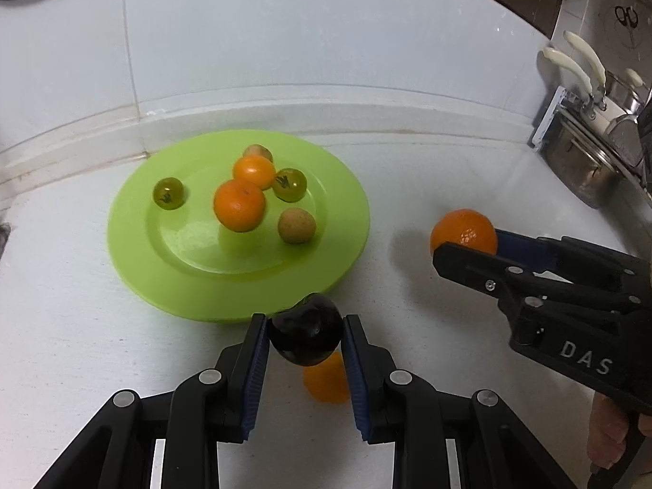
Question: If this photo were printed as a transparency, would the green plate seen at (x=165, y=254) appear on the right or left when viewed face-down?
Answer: right

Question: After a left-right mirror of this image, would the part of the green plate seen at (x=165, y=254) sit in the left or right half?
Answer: right

